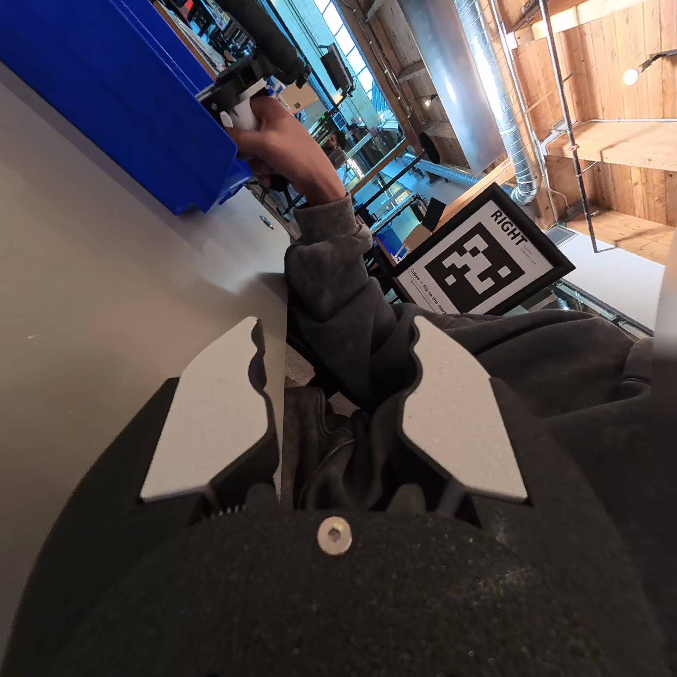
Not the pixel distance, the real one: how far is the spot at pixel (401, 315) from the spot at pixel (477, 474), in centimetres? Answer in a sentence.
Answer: As the crow flies, the spot at pixel (401, 315) to the spot at pixel (477, 474) is 38.9 cm.
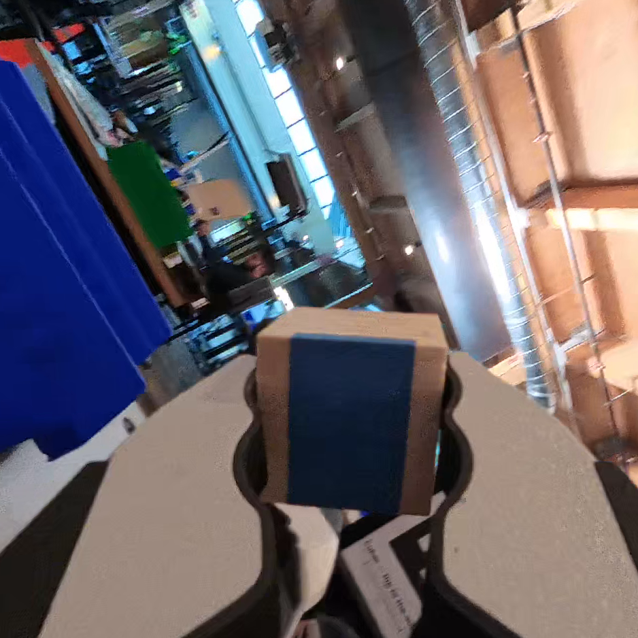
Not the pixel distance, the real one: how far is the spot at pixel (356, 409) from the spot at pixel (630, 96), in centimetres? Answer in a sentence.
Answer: As the crow flies, the spot at pixel (356, 409) to the spot at pixel (630, 96) is 393.7 cm.
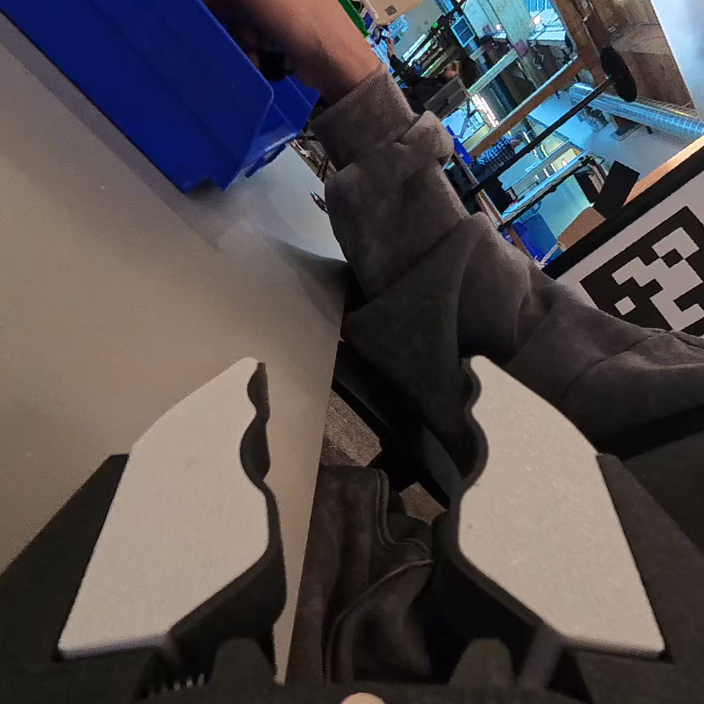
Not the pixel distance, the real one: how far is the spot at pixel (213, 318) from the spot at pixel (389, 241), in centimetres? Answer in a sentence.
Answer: As the crow flies, the spot at pixel (213, 318) to the spot at pixel (389, 241) is 18.0 cm.
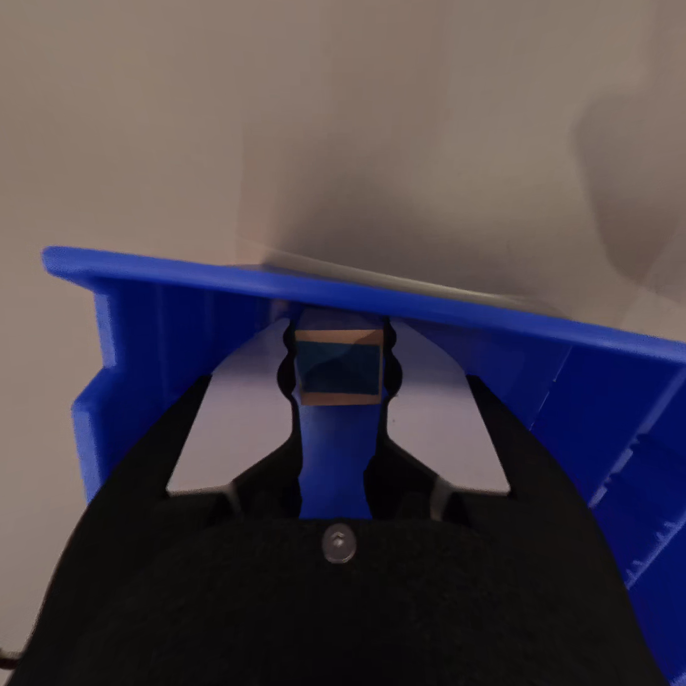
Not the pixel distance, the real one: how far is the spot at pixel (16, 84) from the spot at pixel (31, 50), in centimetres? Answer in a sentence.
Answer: As the crow flies, the spot at pixel (16, 84) to the spot at pixel (31, 50) is 1.6 cm.
